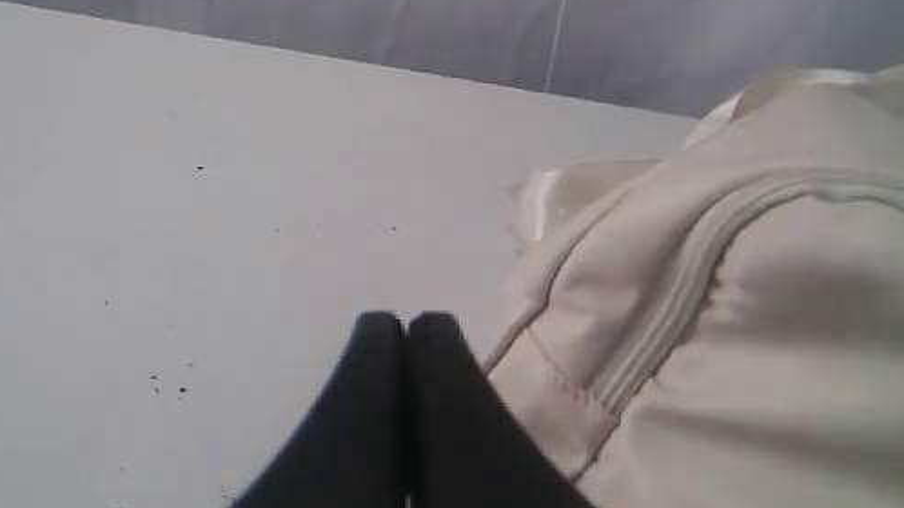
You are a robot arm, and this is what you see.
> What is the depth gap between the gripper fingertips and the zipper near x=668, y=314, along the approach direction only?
15.4 centimetres.
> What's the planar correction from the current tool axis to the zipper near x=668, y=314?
8.9 centimetres to the right, 8.5 centimetres down.
